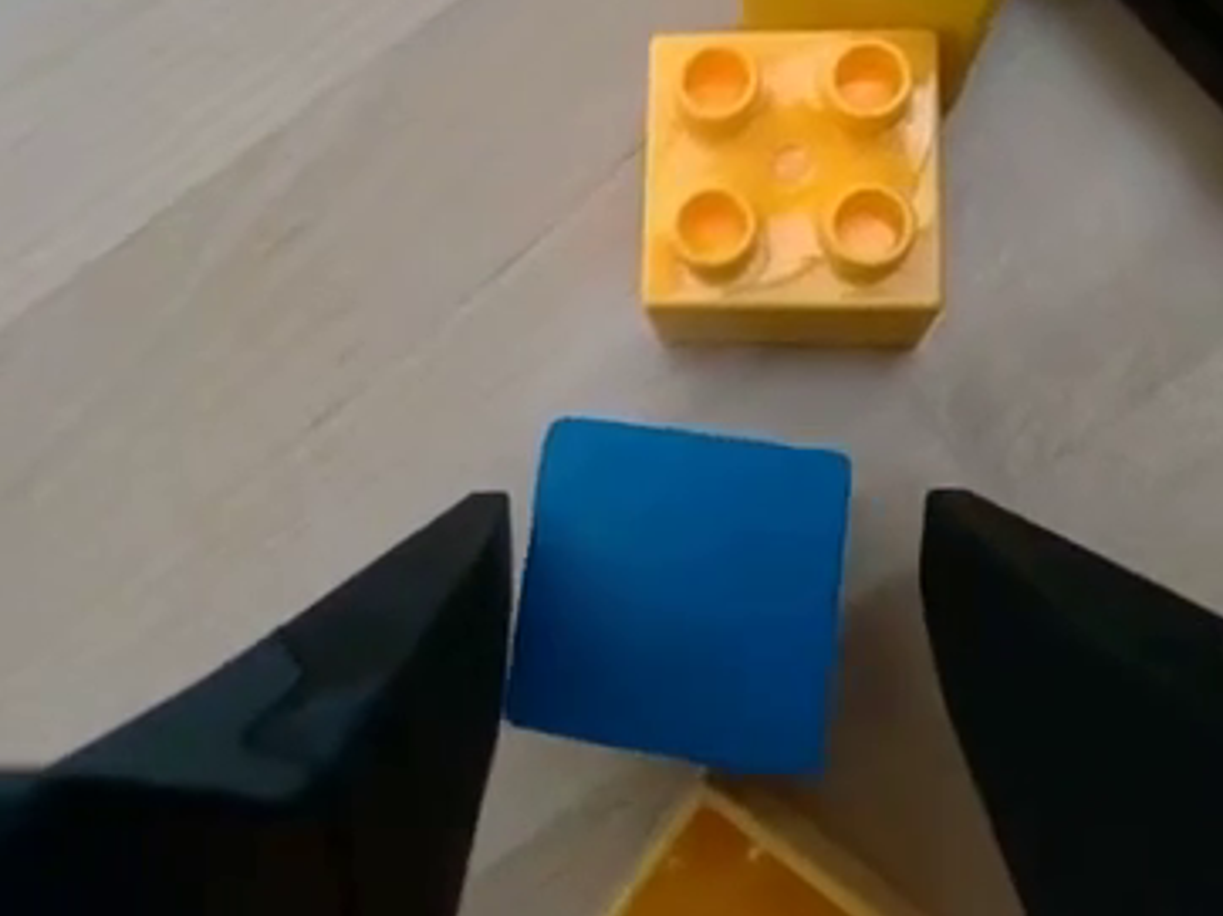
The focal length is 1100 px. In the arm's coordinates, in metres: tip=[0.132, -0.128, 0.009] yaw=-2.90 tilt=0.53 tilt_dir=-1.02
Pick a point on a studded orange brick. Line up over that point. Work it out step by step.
Studded orange brick: at (788, 153)
Where the gripper would land: (745, 543)
Offset right in the picture ~ 0.004 m
Offset up in the picture ~ 0.042 m
Picture right, in the arm's axes = (cos(yaw), sin(yaw)) = (cos(-2.90), sin(-2.90)) = (-0.971, -0.239)
Picture up, in the arm's axes = (-sin(yaw), cos(yaw)) = (0.239, -0.971)
Move = offset right * picture right + offset up * picture up = 0.004 * (-0.971, -0.239) + 0.042 * (0.239, -0.971) = (0.006, -0.042) m
Goal = tip + move = (0.132, -0.128) + (0.006, -0.042) = (0.138, -0.170) m
Distance to move = sqrt(0.006**2 + (-0.042)**2) = 0.042 m
Lined up already (within 0.02 m)? 0.042 >= 0.02, so no
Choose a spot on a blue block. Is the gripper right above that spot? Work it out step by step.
Blue block: at (677, 623)
Where the gripper would land: (745, 543)
Offset right in the picture ~ -0.006 m
Offset up in the picture ~ -0.008 m
Picture right, in the arm's axes = (cos(yaw), sin(yaw)) = (cos(-2.90), sin(-2.90)) = (-0.971, -0.239)
Picture up, in the arm's axes = (-sin(yaw), cos(yaw)) = (0.239, -0.971)
Move = offset right * picture right + offset up * picture up = -0.006 * (-0.971, -0.239) + (-0.008) * (0.239, -0.971) = (0.004, 0.009) m
Goal = tip + move = (0.132, -0.128) + (0.004, 0.009) = (0.136, -0.119) m
Distance to move = sqrt(0.004**2 + 0.009**2) = 0.010 m
Lined up (within 0.02 m)? 0.010 < 0.02, so yes
